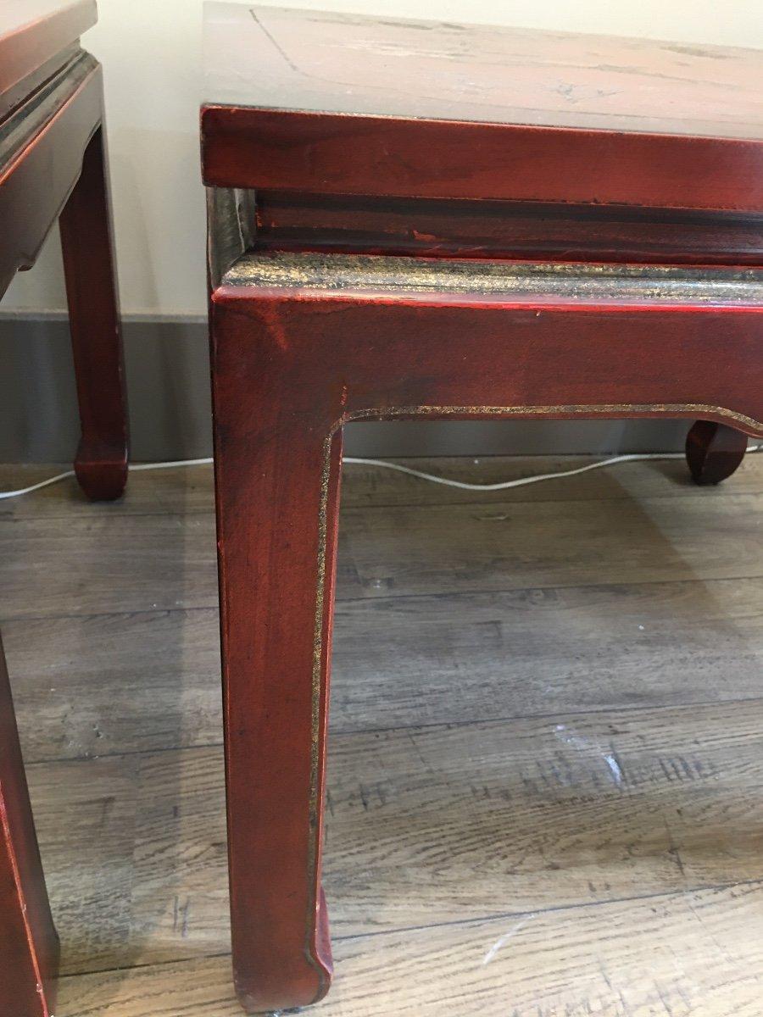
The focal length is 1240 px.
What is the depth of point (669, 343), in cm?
62.0
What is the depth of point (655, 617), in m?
1.03
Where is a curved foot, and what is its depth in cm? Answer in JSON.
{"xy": [713, 452], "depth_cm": 119.8}
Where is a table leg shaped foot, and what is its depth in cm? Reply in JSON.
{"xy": [96, 330], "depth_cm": 103.9}
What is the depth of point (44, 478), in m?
1.14
